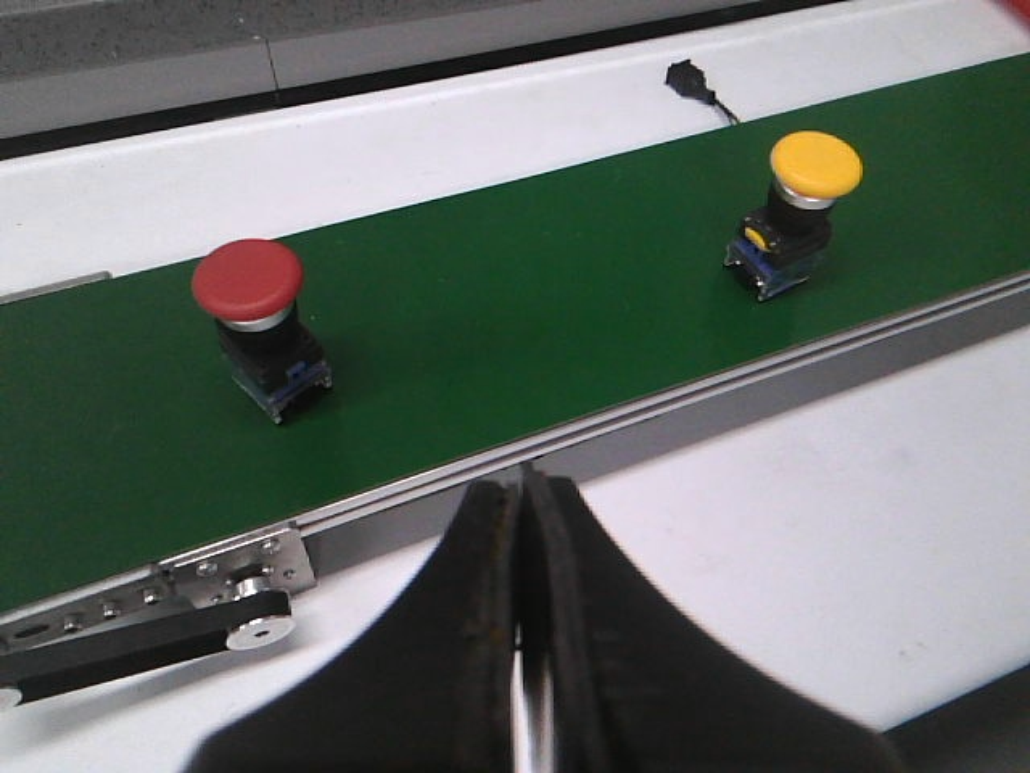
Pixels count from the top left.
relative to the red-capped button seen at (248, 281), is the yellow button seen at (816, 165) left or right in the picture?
right
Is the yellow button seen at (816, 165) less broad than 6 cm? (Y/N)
Y
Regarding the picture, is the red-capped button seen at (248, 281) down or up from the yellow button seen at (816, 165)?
down
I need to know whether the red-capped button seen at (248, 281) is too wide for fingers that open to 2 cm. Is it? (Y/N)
Y
